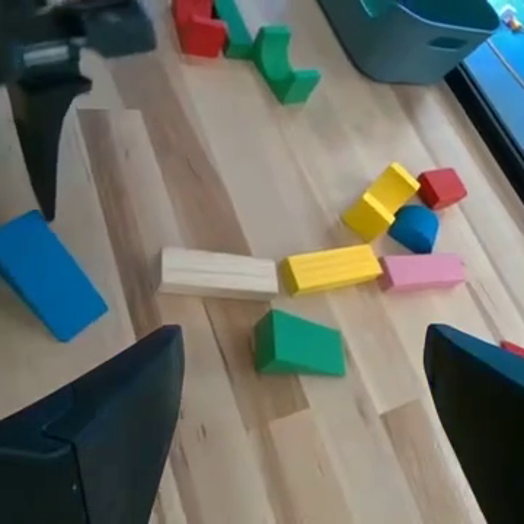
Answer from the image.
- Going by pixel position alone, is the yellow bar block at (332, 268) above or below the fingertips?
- above
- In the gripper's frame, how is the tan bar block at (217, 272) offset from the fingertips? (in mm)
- left: 39 mm / down: 49 mm / forward: 166 mm
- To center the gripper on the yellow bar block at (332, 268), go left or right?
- right
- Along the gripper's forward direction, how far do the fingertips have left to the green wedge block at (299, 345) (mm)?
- 145 mm
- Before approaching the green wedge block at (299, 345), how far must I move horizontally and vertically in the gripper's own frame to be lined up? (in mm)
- right: 9 mm / down: 86 mm
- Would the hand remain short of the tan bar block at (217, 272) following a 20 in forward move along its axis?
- no
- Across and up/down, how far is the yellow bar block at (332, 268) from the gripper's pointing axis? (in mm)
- right: 34 mm / down: 60 mm
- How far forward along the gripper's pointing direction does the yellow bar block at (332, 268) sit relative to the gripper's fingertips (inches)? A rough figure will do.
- 8 in
